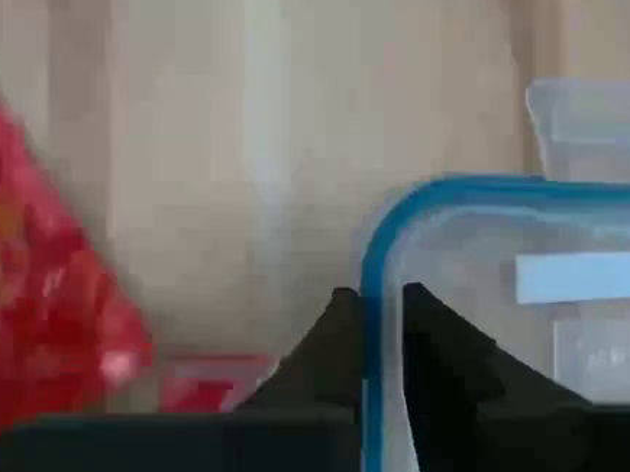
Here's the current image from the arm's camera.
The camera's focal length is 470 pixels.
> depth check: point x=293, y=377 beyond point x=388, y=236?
No
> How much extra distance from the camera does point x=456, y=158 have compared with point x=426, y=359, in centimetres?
2.5 cm, approximately.
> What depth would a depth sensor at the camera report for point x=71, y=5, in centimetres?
That's 9.3 cm.
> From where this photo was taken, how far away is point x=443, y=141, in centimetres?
Its depth is about 10.6 cm.
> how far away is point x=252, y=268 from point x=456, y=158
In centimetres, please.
~5.2 cm
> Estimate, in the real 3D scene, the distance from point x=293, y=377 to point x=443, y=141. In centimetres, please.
Just about 6.6 cm.
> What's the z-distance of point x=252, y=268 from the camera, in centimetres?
About 10.0 cm from the camera.
